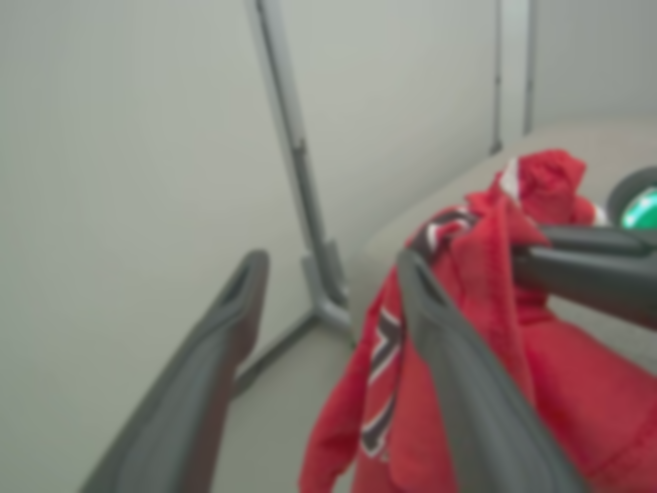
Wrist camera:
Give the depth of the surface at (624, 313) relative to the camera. approx. 4.6 inches
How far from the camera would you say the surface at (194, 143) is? approx. 23.8 inches
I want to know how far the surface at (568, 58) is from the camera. approx. 41.5 inches
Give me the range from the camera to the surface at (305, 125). approx. 29.9 inches
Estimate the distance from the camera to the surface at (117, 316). approx. 23.0 inches
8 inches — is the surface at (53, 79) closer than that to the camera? no
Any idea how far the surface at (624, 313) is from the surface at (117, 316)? approx. 26.3 inches
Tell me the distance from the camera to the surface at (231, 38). approx. 23.6 inches
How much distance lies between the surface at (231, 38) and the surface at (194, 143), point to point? approx. 8.1 inches
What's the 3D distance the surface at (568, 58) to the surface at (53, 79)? approx. 54.8 inches
